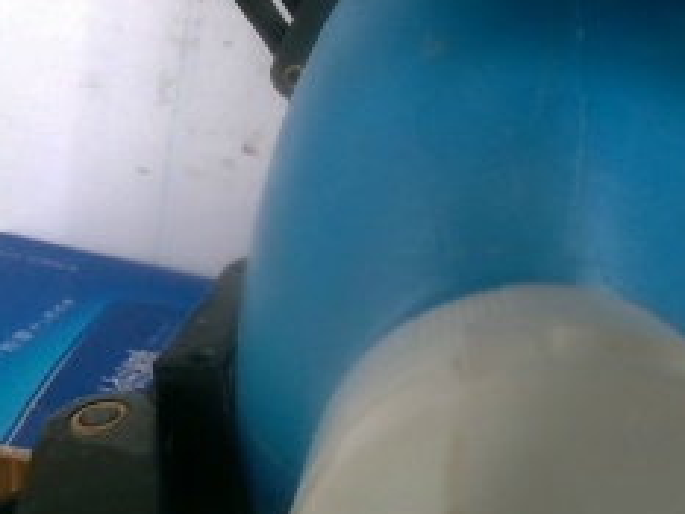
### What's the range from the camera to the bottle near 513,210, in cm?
7.2 cm.

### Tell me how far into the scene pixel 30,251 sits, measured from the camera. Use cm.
35.0 cm.

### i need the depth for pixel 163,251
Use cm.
36.0 cm.

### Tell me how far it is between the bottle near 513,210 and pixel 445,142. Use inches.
0.5 in.

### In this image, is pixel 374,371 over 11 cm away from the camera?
No.

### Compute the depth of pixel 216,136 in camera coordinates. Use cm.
33.5 cm.

